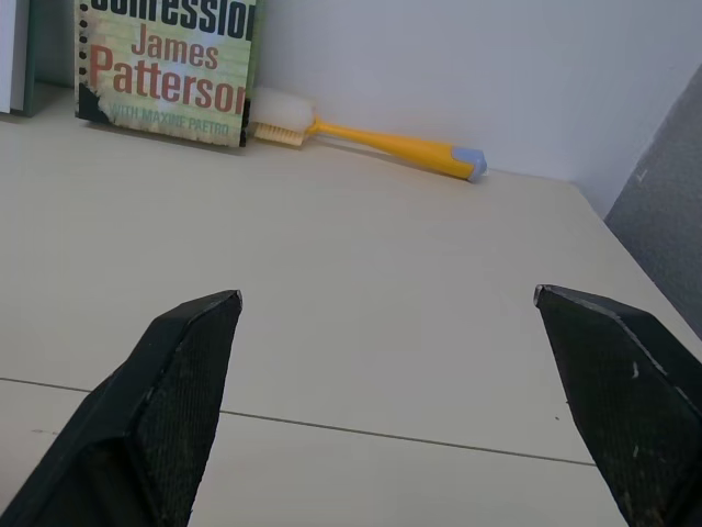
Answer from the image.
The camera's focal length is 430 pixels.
> i need the depth for pixel (x=172, y=506)
Answer in millimeters. Answer in JSON.
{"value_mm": 68}
> I want to know how far pixel (x=87, y=73) is from the camera. Answer in millimeters. Answer in JSON.
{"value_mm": 477}
> How far does pixel (x=591, y=424) lie from the point of view of this shot? Answer in millimeters. Answer in JSON.
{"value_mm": 79}
> I want to know how far pixel (x=18, y=383) is from the camera. Answer in millimeters. Answer in JSON.
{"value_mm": 224}
